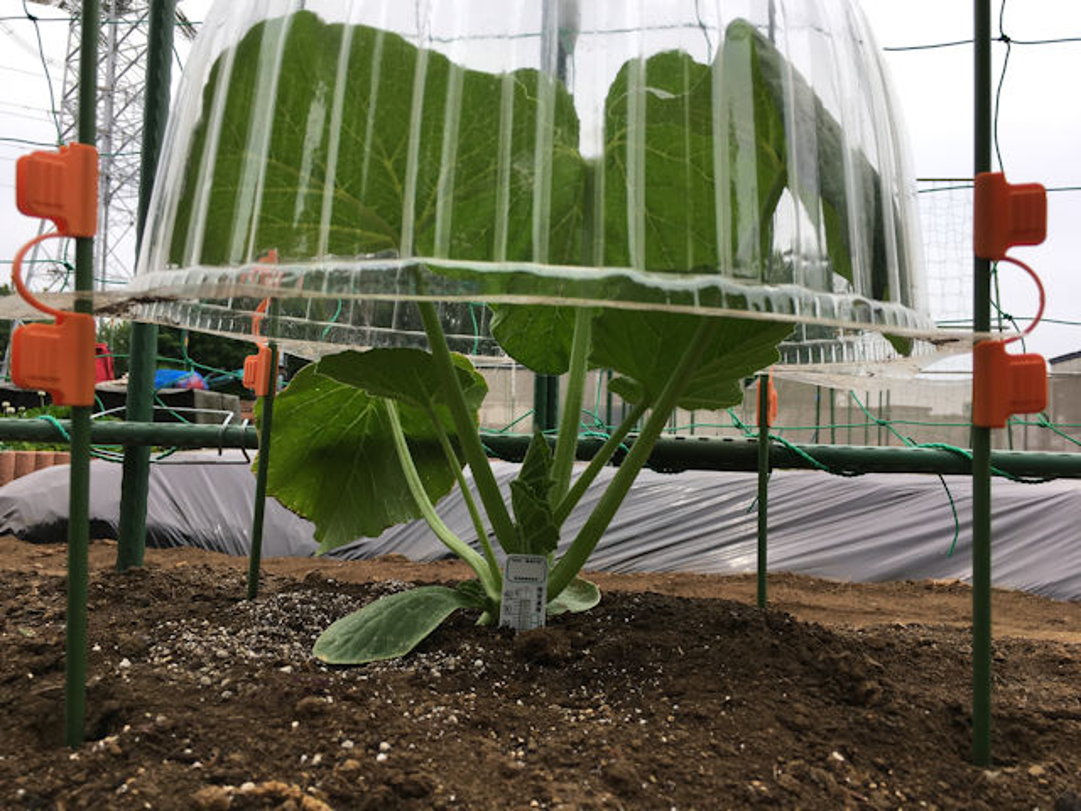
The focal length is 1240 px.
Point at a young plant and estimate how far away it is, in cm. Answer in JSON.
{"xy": [406, 205], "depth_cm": 57.0}
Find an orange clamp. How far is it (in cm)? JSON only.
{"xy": [70, 330], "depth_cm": 62.0}
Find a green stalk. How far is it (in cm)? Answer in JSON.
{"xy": [629, 465], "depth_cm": 76.2}
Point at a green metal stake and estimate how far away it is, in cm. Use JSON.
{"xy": [262, 478], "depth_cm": 91.4}
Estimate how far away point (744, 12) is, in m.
0.60
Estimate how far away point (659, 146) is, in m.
0.58
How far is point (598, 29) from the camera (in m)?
0.59
